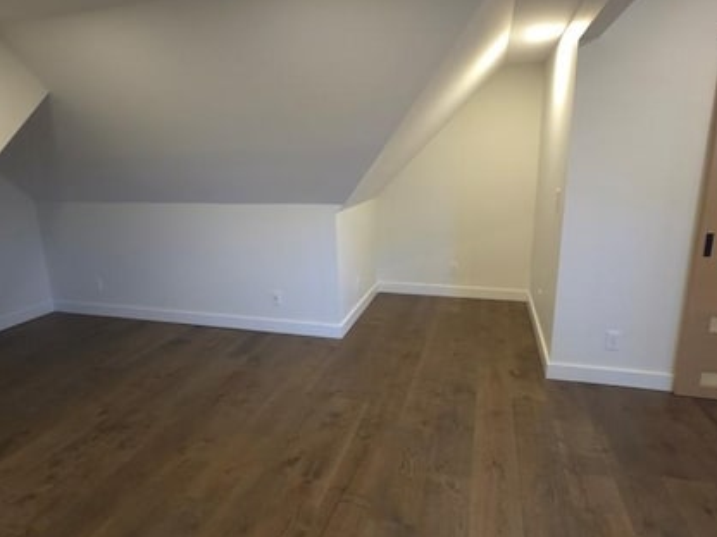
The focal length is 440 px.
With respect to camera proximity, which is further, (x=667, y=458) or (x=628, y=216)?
(x=628, y=216)

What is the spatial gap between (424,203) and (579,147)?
6.88 ft

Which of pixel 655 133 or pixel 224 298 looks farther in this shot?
pixel 224 298

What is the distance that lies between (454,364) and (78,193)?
3487 millimetres

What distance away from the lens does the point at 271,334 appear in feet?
12.3

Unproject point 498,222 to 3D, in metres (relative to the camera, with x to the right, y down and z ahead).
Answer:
(1.40, -0.46, 4.45)

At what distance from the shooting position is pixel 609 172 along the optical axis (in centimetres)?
256

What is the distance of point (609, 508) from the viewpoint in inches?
72.5

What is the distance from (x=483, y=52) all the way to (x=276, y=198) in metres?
1.79

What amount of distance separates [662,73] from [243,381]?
3048mm

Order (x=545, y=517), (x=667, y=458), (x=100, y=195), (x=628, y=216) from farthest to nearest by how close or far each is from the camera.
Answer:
(x=100, y=195)
(x=628, y=216)
(x=667, y=458)
(x=545, y=517)

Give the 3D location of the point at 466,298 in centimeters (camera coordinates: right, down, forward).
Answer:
(112, 31, 465)

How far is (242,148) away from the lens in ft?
9.80

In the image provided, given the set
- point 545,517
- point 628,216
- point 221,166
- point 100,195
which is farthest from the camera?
point 100,195

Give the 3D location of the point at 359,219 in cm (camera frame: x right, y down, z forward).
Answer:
(0, -46, 411)

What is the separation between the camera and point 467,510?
1.84 m

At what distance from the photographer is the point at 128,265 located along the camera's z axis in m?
4.06

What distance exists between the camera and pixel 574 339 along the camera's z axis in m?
2.85

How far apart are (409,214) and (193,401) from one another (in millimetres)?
2837

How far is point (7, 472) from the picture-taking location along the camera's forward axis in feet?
6.86

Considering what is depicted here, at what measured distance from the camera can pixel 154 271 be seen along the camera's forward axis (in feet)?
13.1

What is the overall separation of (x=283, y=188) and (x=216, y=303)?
1.28 metres

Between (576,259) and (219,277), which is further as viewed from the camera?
(219,277)
